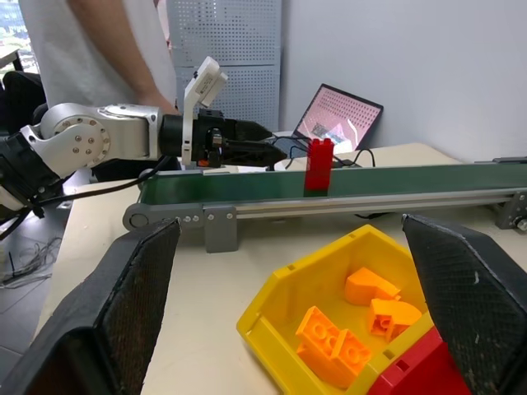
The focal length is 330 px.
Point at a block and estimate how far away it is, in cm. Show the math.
Pixel: (318, 165)
Opposite edges: (307, 163), (331, 166)
Apparent span = sqrt((331 - 307)^2 + (166 - 163)^2) = 24 px
Actual span ≈ 3.3 cm
Depth = focal length * actual span / apparent span = 330 * 3.3 / 24 = 45.4 cm
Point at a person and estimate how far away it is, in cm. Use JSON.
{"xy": [100, 49], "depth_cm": 65.9}
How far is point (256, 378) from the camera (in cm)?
28.0
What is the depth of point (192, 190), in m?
0.43
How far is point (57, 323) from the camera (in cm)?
5.7
